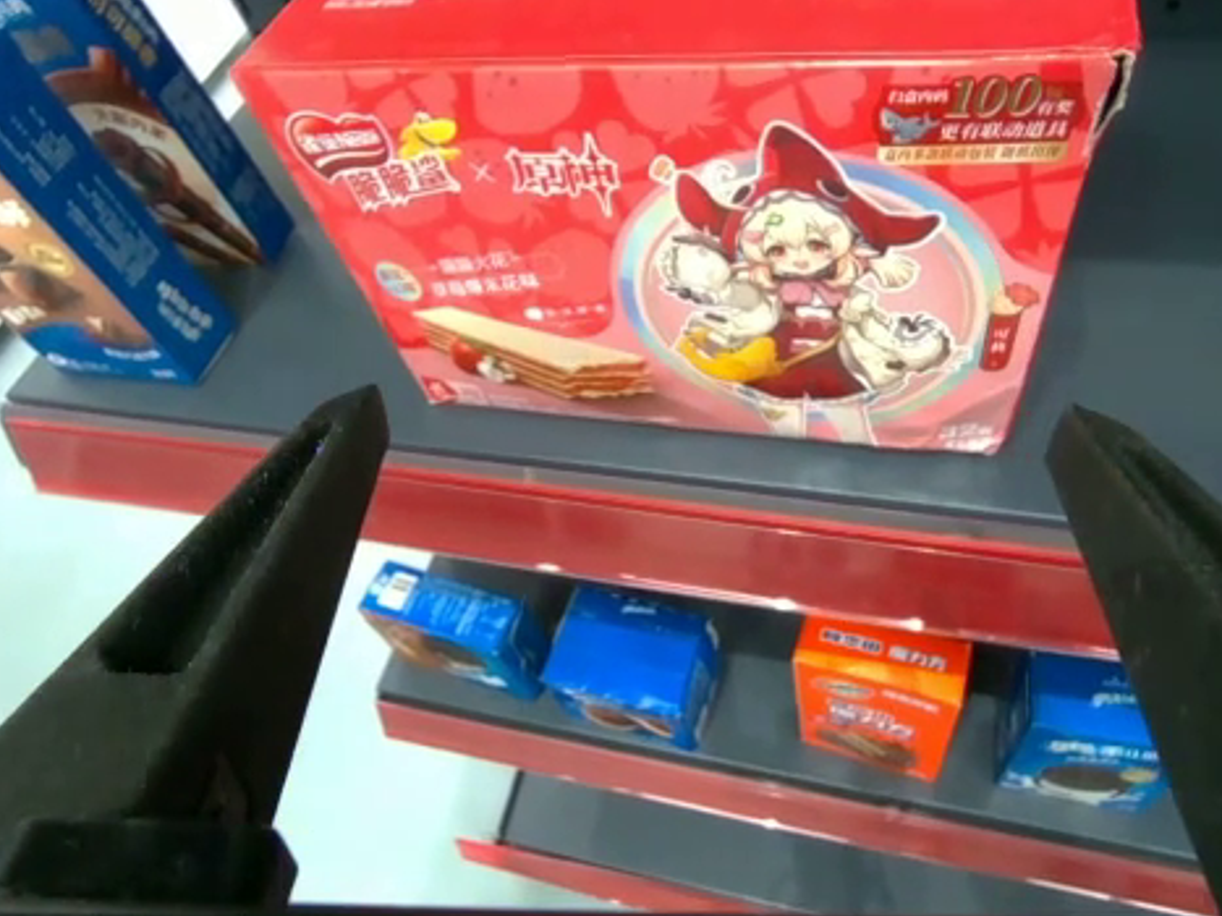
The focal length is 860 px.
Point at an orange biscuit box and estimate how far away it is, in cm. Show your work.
Position in the image: (877, 673)
Edges: (797, 680), (958, 713)
Apparent size = sqrt((958 - 797)^2 + (713 - 680)^2) = 164 px
True size ≈ 10.0 cm
Distance = focal length * true size / apparent size = 860 * 10.0 / 164 = 52.4 cm
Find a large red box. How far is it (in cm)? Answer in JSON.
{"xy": [692, 205], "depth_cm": 23.2}
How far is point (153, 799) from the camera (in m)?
0.070
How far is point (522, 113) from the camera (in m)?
0.222
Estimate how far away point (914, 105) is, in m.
0.195
